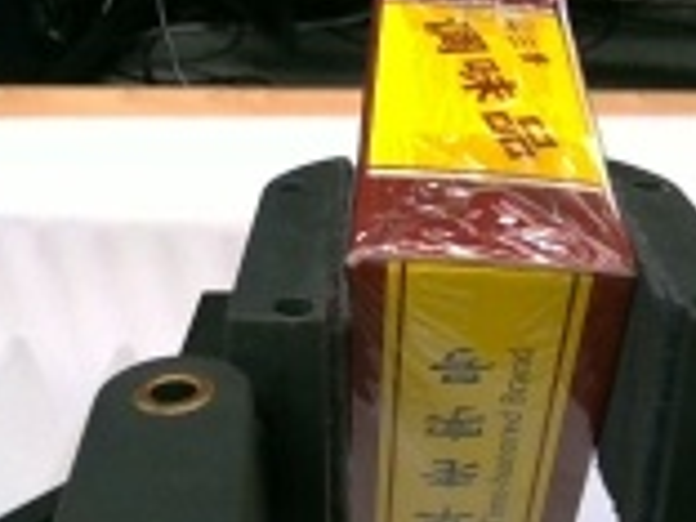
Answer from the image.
How far is the surface at column 323, row 363 from me, looking through this camera? 73 millimetres.
Compute the depth of the box at column 479, row 341 in camera coordinates. 77 millimetres.
Please determine how far apart the box at column 479, row 341 and the surface at column 149, row 6 are. 2091 millimetres.
Which of these two is further from the camera: the surface at column 37, row 180, the surface at column 604, row 341? The surface at column 37, row 180.
Now determine: the surface at column 475, row 336 or the surface at column 189, row 15, which is farther from the camera? The surface at column 189, row 15.
Compute the norm of the vector from the surface at column 475, row 336 to the surface at column 323, row 363. 13 millimetres.
Can you tell how far the surface at column 60, row 73 is from the camera? 1879 millimetres.
How far back from the lens is the surface at column 149, row 6? 2048 millimetres.
